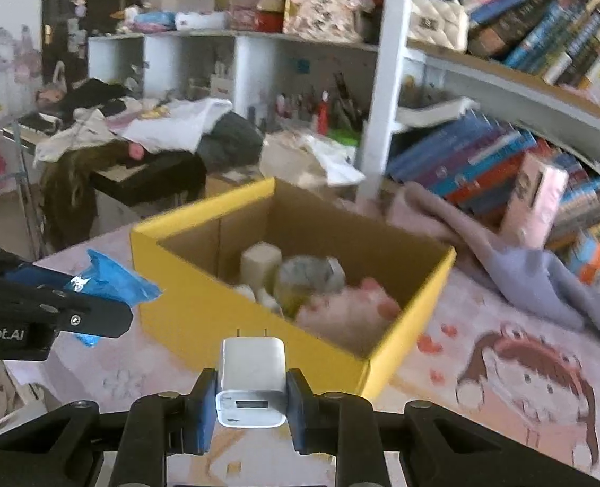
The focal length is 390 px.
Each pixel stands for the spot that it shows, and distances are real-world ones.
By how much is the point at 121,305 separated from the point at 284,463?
0.192 meters

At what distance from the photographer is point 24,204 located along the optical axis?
1032 mm

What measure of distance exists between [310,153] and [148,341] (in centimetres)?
36.8

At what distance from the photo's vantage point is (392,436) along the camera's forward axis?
83 millimetres

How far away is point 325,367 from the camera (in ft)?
0.813

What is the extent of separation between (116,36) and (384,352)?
4.339ft

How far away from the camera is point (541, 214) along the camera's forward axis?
562 millimetres

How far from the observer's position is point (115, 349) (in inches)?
13.86

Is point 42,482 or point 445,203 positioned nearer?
point 42,482

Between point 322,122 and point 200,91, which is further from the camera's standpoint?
point 200,91

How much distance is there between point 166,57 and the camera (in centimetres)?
112.2

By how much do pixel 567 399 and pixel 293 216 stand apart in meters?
0.418

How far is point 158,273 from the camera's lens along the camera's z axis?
326 millimetres

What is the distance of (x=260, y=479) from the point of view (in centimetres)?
26.2

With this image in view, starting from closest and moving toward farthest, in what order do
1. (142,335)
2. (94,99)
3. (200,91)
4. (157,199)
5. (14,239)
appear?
(142,335)
(157,199)
(94,99)
(200,91)
(14,239)

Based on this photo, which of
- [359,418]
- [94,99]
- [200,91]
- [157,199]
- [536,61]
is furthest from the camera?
[200,91]

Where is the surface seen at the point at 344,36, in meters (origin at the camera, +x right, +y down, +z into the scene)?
(0.093, -0.388, 0.668)

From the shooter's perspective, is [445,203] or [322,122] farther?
[322,122]

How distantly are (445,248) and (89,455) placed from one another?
38.1cm

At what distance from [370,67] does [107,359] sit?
0.902 meters

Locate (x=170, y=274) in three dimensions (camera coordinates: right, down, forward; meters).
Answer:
(-0.107, 0.025, 0.315)

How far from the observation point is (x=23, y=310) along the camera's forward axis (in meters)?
0.107

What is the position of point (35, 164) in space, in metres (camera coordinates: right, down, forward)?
(-0.664, -0.223, 0.837)
